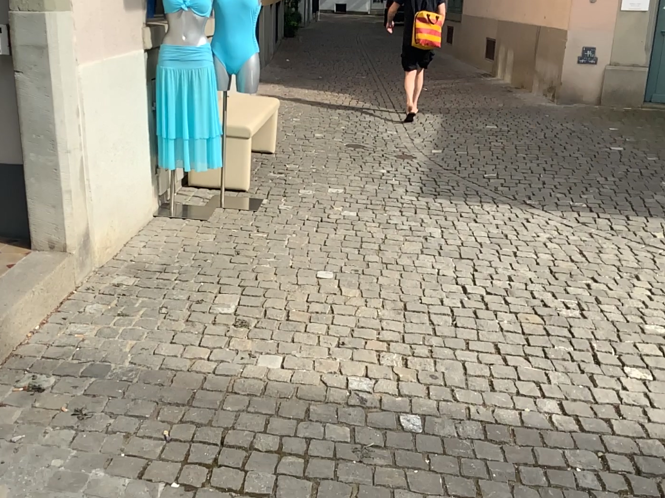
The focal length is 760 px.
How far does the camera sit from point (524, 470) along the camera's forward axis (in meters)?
2.48

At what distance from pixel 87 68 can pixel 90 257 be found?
903 millimetres

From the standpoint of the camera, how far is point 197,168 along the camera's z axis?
4.65 metres

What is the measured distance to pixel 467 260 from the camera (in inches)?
172

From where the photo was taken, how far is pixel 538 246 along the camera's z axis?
15.5ft

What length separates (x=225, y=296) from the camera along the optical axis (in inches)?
142

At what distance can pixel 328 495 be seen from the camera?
2265mm

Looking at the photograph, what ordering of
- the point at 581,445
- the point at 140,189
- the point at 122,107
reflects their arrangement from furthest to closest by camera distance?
the point at 140,189
the point at 122,107
the point at 581,445

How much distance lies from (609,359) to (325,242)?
1783 mm

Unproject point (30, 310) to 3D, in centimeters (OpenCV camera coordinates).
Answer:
(-124, 25, 305)

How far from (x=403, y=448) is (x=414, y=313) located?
1123mm

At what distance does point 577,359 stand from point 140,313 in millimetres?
1898

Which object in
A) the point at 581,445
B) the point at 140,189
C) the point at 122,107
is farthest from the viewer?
the point at 140,189

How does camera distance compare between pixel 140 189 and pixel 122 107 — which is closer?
pixel 122 107

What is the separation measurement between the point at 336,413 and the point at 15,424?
1.09m

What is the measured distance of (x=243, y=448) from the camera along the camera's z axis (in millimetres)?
2438

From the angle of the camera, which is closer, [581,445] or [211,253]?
[581,445]

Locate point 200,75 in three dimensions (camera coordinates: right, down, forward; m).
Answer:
(-0.78, -1.03, 4.46)

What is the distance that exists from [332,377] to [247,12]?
2.81 m

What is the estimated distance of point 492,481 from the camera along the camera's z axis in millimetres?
2416

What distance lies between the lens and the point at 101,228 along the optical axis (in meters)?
3.77

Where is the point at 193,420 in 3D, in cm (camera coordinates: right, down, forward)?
(-47, 59, 256)
